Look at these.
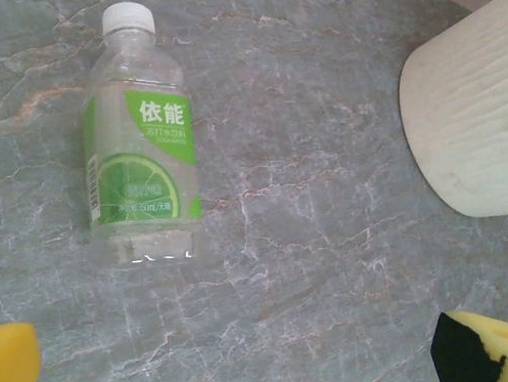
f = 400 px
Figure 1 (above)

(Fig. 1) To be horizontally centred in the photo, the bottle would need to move right.
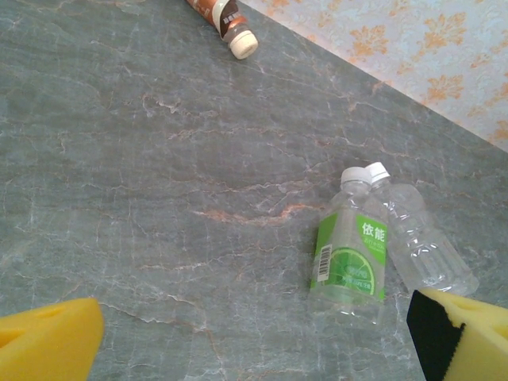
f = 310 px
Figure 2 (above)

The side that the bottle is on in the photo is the right.
